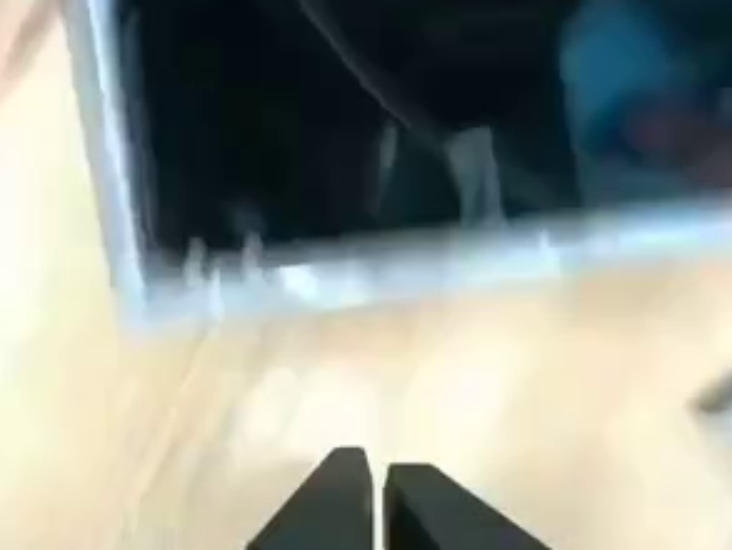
- Which of these is closer to the viewer: the point at (363, 493) or the point at (455, 456)?
- the point at (363, 493)
- Determine whether the point at (326, 528) is located at a distance greater than 3.1 centimetres from the camera.
- yes
- What is the depth value of the point at (410, 486)? No need to be exact.
- about 9 centimetres
- Determine the distance from the point at (410, 486) to the point at (455, 456). No need to be exact.
- about 7 centimetres
